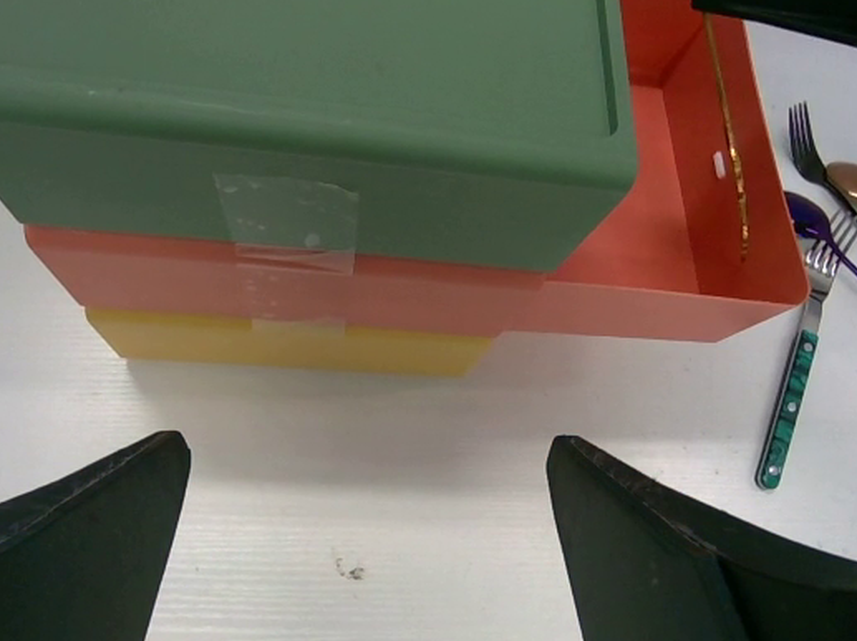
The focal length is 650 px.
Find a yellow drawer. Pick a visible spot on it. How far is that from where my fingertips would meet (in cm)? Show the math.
Where the fingertips would meet: pixel (365, 447), depth ~ 14.9 cm
Yellow drawer: pixel (141, 337), depth ~ 31.7 cm
Forward = object depth - fingertip depth = 31.7 - 14.9 = 16.8 cm
Right of the fingertips ~ -11.6 cm
Down from the fingertips ~ -3.5 cm
Total distance = sqrt(forward**2 + right**2 + down**2) = sqrt(16.8**2 + (-11.6)**2 + (-3.5)**2) = 20.7 cm
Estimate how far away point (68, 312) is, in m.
0.368
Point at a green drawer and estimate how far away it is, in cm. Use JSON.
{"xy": [433, 113], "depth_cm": 18.1}
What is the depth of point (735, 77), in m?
0.359
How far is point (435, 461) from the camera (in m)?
0.372
